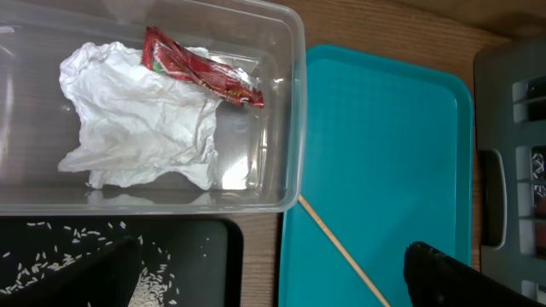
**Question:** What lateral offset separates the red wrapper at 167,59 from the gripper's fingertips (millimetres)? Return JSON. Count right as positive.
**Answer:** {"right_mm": -109}

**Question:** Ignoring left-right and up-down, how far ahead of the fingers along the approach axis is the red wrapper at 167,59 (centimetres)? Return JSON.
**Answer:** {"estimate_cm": 22.5}

